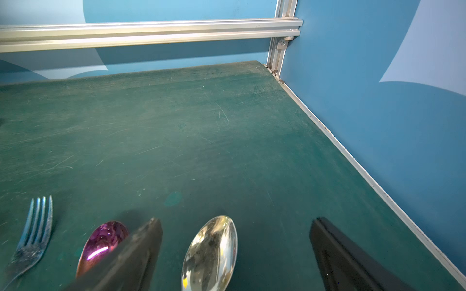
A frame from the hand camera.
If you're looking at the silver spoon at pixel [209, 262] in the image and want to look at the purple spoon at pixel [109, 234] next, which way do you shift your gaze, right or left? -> Left.
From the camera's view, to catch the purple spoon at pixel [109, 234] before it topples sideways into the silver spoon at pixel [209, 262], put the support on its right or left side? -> Right.
